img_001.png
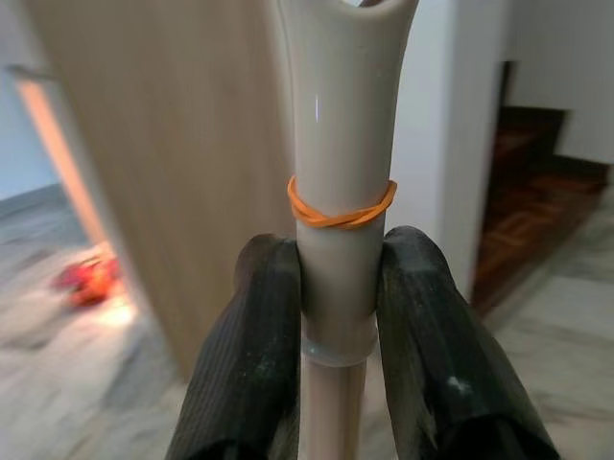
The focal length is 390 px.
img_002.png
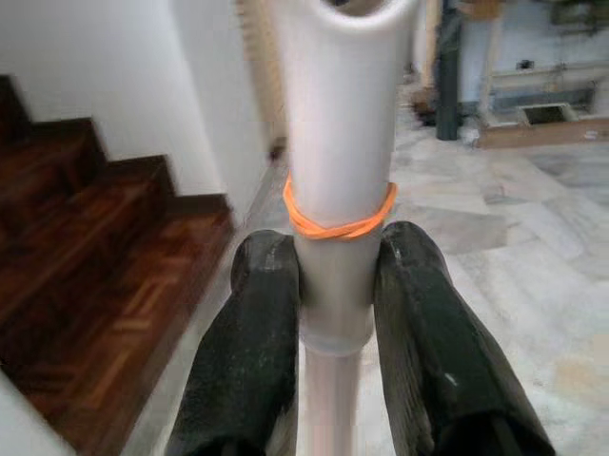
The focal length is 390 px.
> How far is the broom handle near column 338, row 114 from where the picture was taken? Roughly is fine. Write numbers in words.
Sixty-four millimetres.
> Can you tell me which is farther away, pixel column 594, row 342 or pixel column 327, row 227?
Pixel column 594, row 342.
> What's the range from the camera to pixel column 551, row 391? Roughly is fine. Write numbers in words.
Eight hundred thirty millimetres.
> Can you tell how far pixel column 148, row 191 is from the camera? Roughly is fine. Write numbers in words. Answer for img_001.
Eight hundred thirteen millimetres.
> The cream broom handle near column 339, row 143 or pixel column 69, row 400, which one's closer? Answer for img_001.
The cream broom handle near column 339, row 143.
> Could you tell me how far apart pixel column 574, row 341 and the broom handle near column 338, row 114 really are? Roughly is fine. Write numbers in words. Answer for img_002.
One thousand eighty-eight millimetres.
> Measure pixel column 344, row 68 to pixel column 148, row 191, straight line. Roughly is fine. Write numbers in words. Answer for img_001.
Eight hundred twenty-five millimetres.
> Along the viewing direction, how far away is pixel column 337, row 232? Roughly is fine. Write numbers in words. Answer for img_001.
Eighty millimetres.
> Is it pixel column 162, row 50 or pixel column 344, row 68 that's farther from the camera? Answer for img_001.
Pixel column 162, row 50.
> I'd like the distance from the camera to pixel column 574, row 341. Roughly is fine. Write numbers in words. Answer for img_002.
Nine hundred seven millimetres.
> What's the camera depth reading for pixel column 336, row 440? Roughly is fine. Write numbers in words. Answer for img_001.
One hundred twenty-four millimetres.
